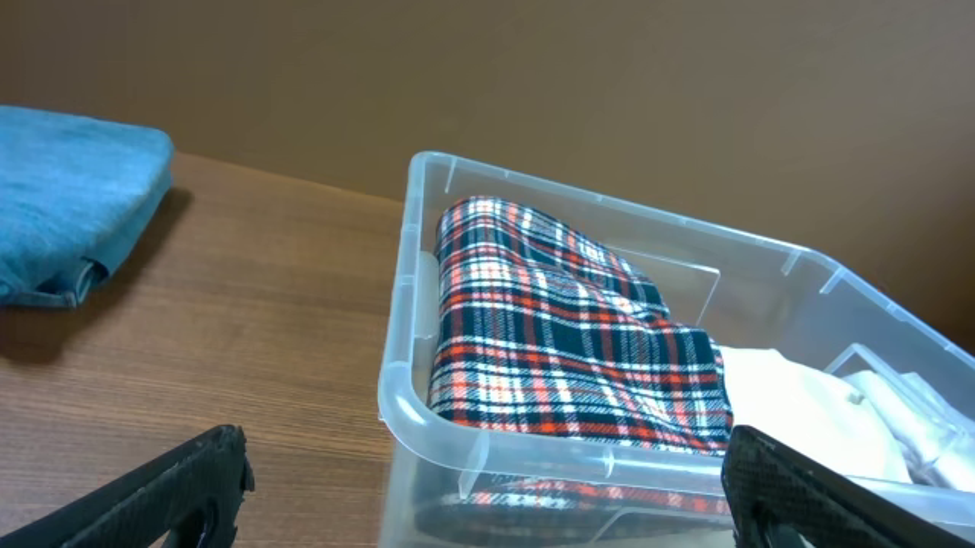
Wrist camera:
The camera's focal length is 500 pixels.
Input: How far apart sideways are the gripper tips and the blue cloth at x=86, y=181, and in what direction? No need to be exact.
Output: left 30 centimeters
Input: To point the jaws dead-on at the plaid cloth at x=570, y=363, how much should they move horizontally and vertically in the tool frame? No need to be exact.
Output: right 4 centimeters, down 8 centimeters
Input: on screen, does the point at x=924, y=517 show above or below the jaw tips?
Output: below
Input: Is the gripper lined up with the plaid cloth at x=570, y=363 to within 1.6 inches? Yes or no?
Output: no
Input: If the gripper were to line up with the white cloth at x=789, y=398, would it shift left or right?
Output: right
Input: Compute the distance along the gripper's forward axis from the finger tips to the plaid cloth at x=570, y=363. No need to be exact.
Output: about 13 centimeters
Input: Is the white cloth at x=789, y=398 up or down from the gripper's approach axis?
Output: down
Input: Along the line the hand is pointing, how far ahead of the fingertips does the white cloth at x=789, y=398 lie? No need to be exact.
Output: about 20 centimeters
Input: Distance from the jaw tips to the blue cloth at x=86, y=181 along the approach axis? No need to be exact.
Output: about 29 centimeters
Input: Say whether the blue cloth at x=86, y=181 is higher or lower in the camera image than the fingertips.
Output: higher
